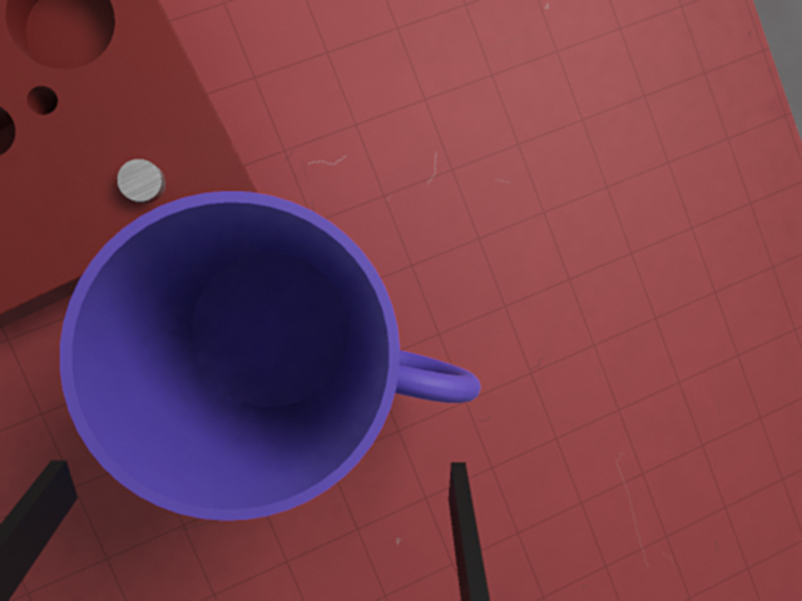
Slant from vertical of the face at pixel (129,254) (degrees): 1°
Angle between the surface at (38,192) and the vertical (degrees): 90°
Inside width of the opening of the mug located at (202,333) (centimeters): 9.2 centimetres
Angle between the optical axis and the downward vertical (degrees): 8°
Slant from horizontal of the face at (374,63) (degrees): 0°
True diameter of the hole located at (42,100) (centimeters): 1.2 centimetres
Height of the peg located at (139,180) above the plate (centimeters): 0.7 centimetres
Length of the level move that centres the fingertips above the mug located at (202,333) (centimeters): 2.7 centimetres
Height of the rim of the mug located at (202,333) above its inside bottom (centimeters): 11.4 centimetres
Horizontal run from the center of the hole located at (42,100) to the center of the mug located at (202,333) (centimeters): 13.7 centimetres
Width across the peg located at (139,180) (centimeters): 1.8 centimetres
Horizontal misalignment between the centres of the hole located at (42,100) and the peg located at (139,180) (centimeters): 5.3 centimetres
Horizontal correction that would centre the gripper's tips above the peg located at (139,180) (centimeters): 11.1 centimetres
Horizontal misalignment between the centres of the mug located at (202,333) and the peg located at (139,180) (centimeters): 8.4 centimetres
